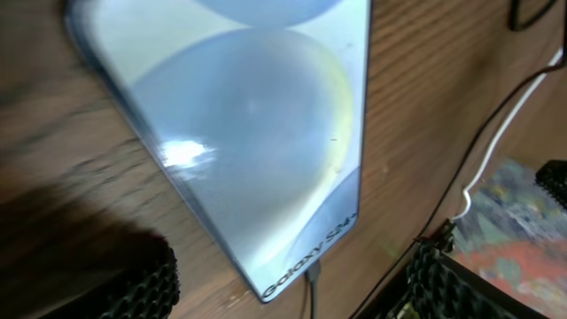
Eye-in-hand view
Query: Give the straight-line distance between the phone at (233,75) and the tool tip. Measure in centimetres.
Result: 6.1
